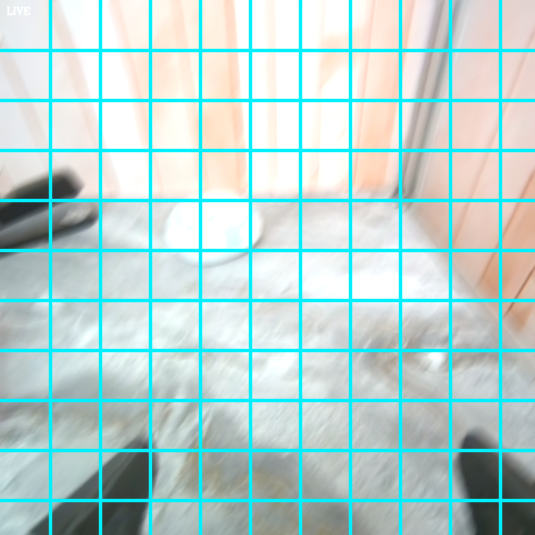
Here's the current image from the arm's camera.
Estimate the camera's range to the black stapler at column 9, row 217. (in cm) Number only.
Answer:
34.8
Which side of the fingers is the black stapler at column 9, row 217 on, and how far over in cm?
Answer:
32.5 to the left
